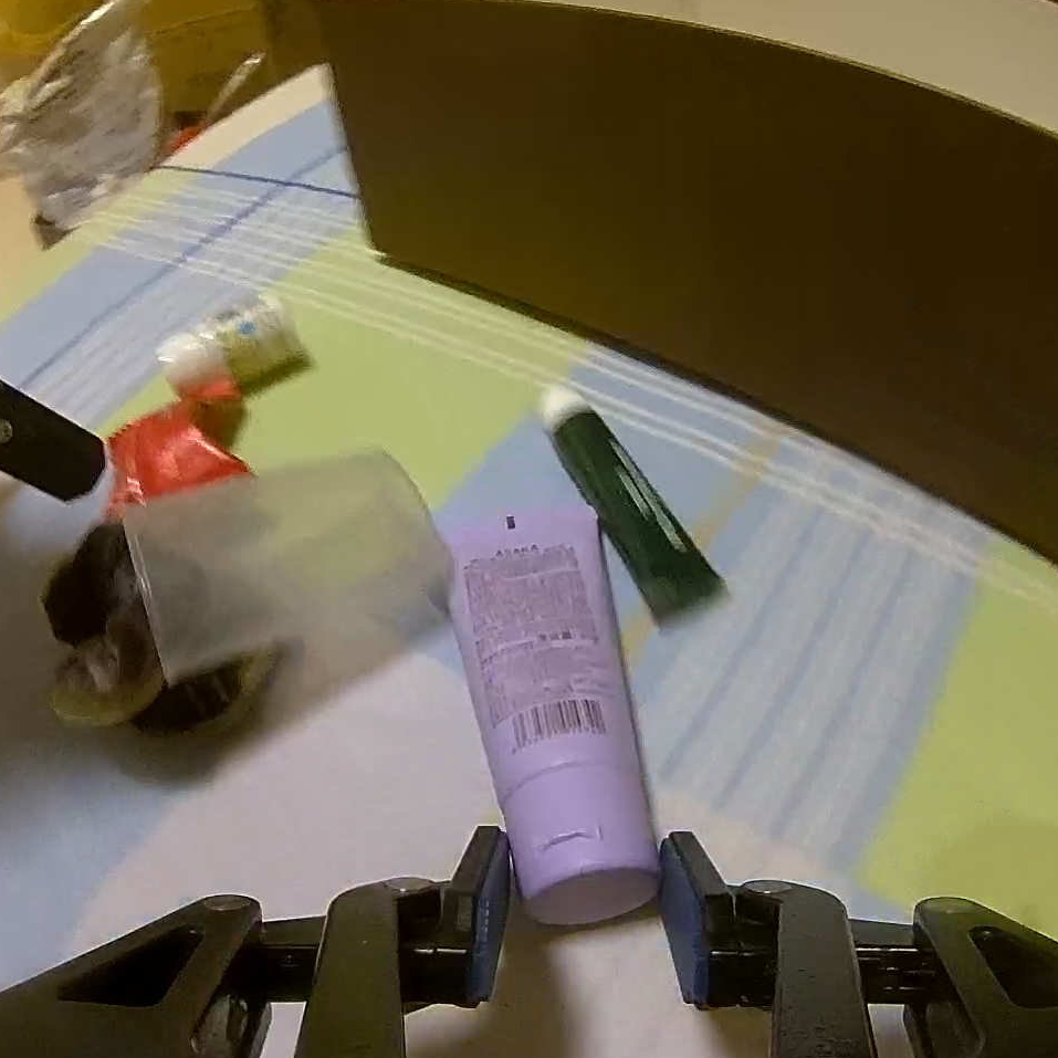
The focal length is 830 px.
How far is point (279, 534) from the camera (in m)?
0.18
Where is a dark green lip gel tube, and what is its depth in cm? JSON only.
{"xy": [674, 579], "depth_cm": 21.2}
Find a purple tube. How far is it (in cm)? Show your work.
Position in the image: (533, 619)
Endpoints: (481, 730), (628, 703)
Size in pixels = √((628 - 481)² + (730 - 703)²) = 149 px
Actual size ≈ 2.8 cm
Depth = focal length × actual size / size in pixels = 830 × 2.8 / 149 = 15.6 cm
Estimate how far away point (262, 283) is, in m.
0.31
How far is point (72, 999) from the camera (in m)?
0.06
